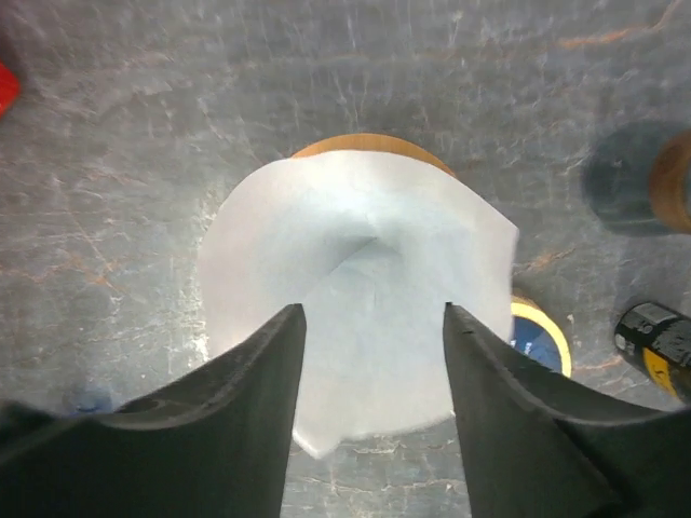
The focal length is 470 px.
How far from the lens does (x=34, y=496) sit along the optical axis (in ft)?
0.127

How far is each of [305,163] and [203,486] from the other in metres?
0.104

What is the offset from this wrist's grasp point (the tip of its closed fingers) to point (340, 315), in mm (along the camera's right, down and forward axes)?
(-10, 1, 8)

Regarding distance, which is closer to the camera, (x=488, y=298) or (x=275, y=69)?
(x=488, y=298)

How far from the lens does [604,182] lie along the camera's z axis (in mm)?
358

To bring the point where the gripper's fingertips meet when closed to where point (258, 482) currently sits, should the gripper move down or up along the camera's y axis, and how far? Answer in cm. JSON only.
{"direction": "down", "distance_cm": 2.5}

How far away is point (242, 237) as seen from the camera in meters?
0.156

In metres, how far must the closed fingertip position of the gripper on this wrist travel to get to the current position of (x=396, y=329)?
0.014

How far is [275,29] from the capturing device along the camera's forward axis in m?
0.349

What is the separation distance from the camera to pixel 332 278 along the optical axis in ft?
0.511

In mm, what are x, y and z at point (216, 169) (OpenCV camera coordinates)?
(-99, -69, 370)

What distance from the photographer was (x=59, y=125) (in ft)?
1.210

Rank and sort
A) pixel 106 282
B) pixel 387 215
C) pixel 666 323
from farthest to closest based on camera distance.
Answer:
pixel 106 282 → pixel 666 323 → pixel 387 215

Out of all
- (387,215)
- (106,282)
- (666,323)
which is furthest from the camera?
(106,282)

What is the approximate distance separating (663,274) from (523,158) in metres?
0.157

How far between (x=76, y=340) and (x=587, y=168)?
0.441m

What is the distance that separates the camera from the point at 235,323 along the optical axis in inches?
6.32

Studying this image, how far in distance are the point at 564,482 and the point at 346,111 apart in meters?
0.334

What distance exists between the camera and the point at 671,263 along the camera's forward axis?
1.205 ft

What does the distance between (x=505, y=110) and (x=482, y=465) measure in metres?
0.319

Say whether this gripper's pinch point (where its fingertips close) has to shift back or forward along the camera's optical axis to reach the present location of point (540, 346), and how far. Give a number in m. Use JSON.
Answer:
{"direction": "forward", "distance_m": 0.195}

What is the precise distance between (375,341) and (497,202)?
245 millimetres

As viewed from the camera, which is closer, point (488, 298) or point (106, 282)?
point (488, 298)

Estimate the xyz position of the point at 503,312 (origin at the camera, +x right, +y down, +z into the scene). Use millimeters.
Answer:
(53, 18, 151)

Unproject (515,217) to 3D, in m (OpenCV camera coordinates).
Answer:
(0.137, -0.034, 0.366)

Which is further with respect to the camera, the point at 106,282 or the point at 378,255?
the point at 106,282

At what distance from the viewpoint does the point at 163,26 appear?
0.352 metres
